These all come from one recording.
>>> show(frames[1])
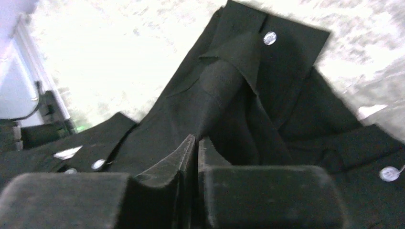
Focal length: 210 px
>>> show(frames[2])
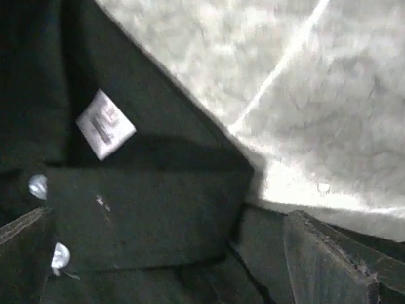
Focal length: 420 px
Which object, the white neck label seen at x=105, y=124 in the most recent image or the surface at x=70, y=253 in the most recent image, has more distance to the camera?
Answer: The white neck label seen at x=105, y=124 in the most recent image
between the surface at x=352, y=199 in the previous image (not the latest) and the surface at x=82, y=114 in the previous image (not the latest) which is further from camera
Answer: The surface at x=82, y=114 in the previous image (not the latest)
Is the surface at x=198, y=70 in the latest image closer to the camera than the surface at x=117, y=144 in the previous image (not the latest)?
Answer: Yes
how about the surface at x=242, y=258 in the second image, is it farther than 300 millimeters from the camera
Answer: No
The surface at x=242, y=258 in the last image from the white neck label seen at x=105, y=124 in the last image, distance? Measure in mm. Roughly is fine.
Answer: About 108 millimeters
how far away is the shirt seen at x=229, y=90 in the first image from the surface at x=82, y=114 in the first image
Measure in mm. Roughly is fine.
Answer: About 349 millimeters
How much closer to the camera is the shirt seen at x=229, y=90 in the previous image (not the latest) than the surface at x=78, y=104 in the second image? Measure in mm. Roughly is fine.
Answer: 93 millimeters
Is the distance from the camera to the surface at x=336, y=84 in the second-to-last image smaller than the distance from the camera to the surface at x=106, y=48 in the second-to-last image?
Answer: Yes
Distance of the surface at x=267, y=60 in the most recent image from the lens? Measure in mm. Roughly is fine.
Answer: About 188 millimeters
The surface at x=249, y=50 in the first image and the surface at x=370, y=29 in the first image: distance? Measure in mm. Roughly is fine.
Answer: About 110 millimeters
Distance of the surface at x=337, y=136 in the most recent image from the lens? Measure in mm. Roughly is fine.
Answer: About 177 millimeters
